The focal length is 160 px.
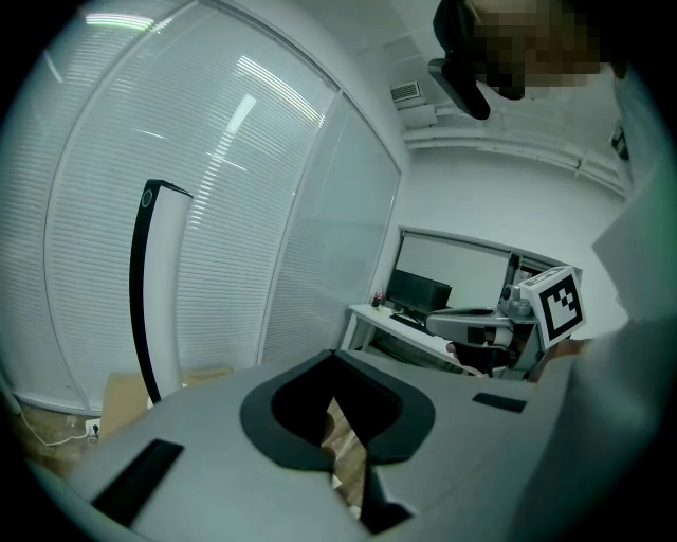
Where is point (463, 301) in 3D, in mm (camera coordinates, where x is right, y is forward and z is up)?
(1399, 1470, -332)

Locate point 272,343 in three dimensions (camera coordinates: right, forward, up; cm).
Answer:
(-44.7, 101.1, -50.5)

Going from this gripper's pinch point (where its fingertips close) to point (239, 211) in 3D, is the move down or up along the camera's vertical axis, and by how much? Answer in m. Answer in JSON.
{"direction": "up", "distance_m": 0.342}

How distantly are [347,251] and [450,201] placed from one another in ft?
4.650

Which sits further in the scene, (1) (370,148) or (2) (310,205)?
(1) (370,148)

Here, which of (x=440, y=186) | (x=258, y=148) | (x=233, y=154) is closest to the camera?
(x=233, y=154)

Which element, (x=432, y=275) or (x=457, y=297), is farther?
(x=432, y=275)

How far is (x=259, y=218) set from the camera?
2.483ft

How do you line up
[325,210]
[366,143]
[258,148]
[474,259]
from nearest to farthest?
[258,148] < [325,210] < [366,143] < [474,259]

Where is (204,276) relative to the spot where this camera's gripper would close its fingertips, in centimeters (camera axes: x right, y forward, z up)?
(-62.8, 51.6, 2.6)

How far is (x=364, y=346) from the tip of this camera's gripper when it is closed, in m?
2.065

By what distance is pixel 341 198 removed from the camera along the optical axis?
1.128 m

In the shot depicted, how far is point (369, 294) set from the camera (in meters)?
1.785

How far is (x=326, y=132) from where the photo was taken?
874mm

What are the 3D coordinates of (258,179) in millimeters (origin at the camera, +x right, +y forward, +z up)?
(-390, 689, 459)

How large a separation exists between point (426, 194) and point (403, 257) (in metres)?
0.867

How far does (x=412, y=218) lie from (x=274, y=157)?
5.535ft

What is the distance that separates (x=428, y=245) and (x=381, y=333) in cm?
153.4

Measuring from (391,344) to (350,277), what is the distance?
5.240ft

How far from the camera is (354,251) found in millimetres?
1410

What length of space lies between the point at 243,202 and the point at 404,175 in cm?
191.5

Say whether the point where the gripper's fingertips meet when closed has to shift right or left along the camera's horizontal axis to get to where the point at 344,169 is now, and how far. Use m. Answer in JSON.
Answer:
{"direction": "right", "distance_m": 0.049}

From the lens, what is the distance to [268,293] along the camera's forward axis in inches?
35.06

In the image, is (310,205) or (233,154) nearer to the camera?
(233,154)

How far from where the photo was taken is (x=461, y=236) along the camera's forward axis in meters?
1.478

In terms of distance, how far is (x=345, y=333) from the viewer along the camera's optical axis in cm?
166.9

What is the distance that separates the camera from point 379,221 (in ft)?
5.190
